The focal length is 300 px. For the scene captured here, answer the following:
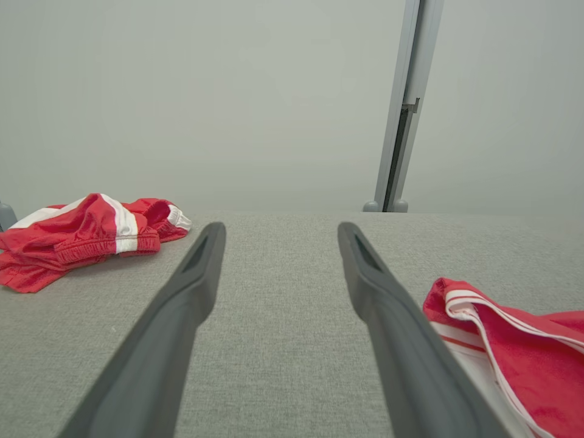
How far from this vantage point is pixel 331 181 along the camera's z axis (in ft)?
2.487

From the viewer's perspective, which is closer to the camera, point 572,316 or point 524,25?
point 572,316

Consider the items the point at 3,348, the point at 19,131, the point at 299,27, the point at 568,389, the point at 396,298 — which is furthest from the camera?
the point at 19,131

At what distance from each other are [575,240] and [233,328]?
0.470 metres

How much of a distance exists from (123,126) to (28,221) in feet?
1.273

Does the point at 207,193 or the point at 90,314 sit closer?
the point at 90,314

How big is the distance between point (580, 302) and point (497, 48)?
0.612m

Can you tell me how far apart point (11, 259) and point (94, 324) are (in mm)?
148

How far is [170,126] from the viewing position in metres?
0.689

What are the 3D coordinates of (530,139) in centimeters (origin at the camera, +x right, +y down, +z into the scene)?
(60.9, -20.4, 71.7)

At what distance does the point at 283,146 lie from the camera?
71.6 cm

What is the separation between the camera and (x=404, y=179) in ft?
2.518

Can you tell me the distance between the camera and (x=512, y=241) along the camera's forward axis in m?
0.373

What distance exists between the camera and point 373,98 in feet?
2.196

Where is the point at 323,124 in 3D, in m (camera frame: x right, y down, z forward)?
(0.078, -0.227, 0.694)

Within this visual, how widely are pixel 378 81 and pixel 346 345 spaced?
614 millimetres

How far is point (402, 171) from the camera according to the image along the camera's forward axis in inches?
29.84

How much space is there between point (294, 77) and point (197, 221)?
413 millimetres

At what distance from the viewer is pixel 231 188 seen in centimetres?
76.1

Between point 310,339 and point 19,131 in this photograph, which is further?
point 19,131

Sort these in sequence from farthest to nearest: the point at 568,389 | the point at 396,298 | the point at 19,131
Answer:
the point at 19,131 → the point at 568,389 → the point at 396,298

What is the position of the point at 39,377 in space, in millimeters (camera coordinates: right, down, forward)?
(-188, 118, 199)

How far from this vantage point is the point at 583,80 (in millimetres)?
652
